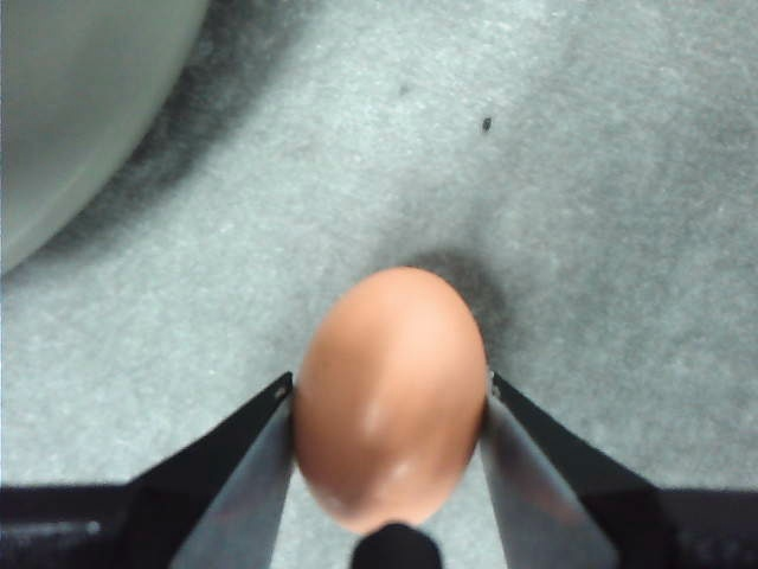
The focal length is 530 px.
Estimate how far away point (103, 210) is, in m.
0.155
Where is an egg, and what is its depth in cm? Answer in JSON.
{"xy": [387, 406], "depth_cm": 10.0}
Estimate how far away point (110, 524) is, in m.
0.053
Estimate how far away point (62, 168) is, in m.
0.111
